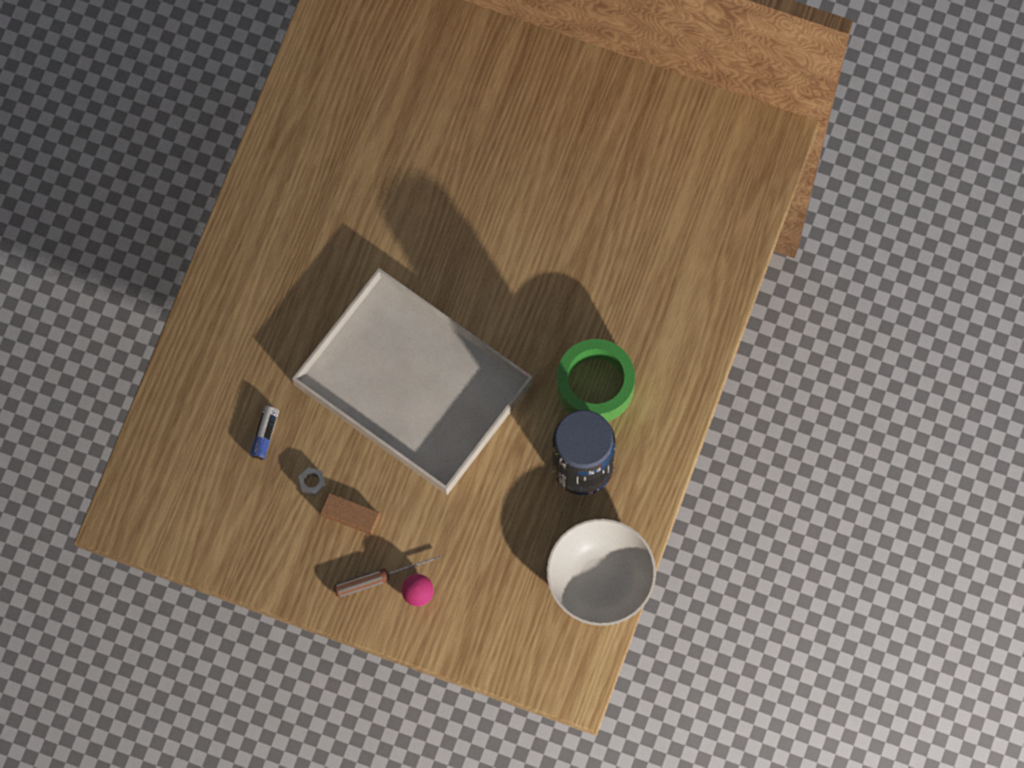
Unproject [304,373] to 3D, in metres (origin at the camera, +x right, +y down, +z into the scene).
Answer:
(-0.280, -0.014, 4.340)

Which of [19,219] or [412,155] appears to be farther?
[19,219]

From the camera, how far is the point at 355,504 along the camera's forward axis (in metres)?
4.278

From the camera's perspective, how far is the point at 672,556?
4.898 meters

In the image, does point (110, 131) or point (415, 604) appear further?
point (110, 131)

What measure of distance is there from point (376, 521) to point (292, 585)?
0.140 meters

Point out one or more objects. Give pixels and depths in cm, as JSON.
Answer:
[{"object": "jar", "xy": [583, 452], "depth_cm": 415.6}, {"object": "tray", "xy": [412, 381], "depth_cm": 434.1}]

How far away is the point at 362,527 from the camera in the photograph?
14.008ft

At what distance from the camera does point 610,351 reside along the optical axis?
4.302 metres

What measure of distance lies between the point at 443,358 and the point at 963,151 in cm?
112.7

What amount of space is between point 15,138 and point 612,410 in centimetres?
129.6

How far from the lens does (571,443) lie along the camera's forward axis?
416.0 cm

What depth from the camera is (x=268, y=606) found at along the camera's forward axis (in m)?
4.264

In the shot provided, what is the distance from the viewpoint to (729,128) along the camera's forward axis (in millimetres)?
4435

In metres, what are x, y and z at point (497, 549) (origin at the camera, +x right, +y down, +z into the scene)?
(-0.019, 0.220, 4.281)

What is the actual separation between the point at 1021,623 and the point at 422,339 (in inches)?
43.66

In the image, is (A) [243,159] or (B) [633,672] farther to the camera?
(B) [633,672]

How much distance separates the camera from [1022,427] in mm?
4946
